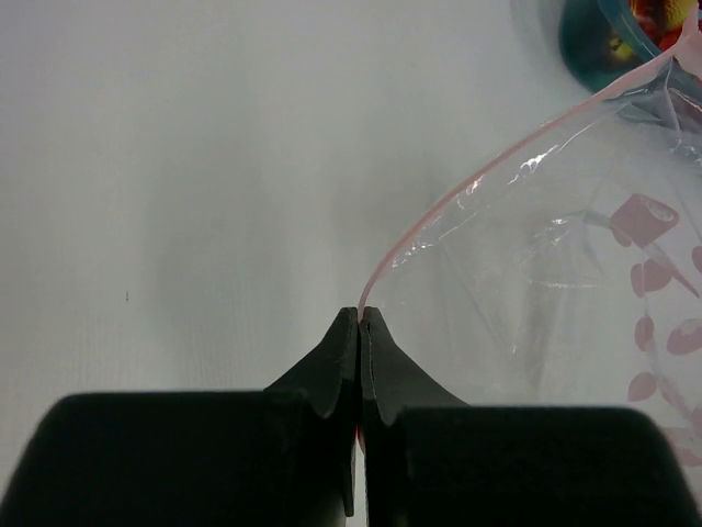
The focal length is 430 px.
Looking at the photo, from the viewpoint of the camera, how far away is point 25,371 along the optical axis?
0.245 meters

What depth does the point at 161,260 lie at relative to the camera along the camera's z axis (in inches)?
10.93

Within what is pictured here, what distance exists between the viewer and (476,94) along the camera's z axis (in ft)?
1.275

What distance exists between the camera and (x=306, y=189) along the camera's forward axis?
1.047ft

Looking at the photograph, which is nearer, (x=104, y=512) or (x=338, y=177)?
(x=104, y=512)

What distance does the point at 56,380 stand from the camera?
24.9 cm

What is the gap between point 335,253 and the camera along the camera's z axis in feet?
1.050

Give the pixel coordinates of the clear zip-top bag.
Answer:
[548,265]

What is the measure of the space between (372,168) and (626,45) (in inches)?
10.23

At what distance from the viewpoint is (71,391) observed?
0.251 meters

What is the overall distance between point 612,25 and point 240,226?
1.141 feet

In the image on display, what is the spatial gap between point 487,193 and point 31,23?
354mm

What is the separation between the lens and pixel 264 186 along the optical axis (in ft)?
1.012

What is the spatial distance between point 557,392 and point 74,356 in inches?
14.75

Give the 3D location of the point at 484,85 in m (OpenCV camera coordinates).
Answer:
(0.118, -0.165, 0.393)

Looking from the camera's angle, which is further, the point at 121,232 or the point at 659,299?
the point at 659,299

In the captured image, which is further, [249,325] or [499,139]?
[499,139]

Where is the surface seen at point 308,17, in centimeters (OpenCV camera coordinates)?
(-3.8, -19.8, 34.0)
